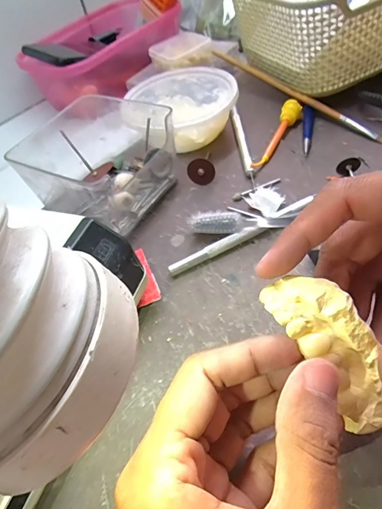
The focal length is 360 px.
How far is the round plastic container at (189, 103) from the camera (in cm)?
33.3
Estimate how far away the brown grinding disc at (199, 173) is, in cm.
29.8
